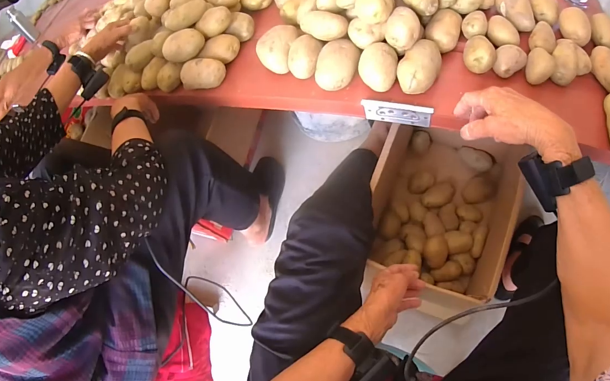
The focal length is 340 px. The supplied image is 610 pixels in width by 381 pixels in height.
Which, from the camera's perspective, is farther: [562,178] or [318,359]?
[318,359]

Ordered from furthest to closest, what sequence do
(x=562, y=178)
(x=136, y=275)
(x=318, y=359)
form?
(x=136, y=275) → (x=318, y=359) → (x=562, y=178)

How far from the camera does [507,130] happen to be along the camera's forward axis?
0.304 meters

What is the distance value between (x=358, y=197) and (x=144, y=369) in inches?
17.20

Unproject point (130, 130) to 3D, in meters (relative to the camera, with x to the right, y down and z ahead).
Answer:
(-0.273, -0.093, 0.472)

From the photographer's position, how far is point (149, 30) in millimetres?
618

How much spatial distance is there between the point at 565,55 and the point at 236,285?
872mm

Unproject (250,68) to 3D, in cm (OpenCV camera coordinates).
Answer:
(-9.9, -20.8, 55.6)

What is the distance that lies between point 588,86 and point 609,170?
0.200 m

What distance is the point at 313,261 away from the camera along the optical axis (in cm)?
46.4

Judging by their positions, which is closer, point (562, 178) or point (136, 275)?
point (562, 178)

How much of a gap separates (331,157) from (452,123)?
0.462m

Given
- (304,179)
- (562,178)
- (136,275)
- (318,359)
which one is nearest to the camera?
(562,178)

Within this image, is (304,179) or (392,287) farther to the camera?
(304,179)

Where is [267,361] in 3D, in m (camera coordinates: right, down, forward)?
(-0.056, 0.222, 0.405)

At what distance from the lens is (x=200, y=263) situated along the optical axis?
88.8 cm

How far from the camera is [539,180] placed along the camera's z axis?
30.4cm

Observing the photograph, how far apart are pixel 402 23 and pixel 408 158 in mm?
469

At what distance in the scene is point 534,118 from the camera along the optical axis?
0.280 m

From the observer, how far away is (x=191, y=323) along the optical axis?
59.7 centimetres

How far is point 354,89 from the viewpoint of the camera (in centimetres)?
49.4

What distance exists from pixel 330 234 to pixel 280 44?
30.5cm

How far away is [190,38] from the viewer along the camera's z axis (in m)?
0.509
